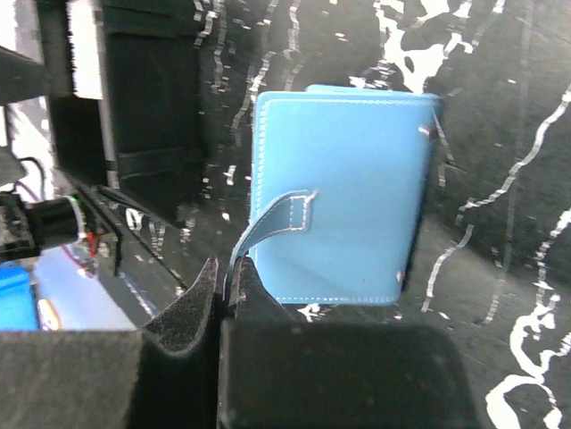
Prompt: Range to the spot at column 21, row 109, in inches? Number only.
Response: 23.5

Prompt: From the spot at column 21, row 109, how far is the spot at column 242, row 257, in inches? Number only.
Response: 25.5

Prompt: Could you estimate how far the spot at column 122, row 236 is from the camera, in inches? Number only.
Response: 17.6

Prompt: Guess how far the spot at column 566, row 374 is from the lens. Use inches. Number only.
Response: 6.9

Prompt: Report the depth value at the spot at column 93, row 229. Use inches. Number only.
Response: 19.1

